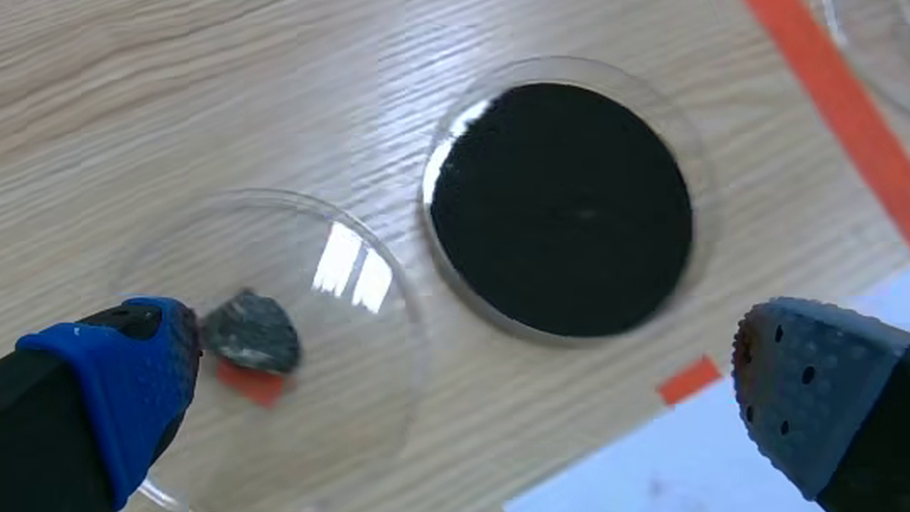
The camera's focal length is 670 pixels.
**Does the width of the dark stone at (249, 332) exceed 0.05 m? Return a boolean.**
False

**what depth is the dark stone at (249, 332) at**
6.9 in

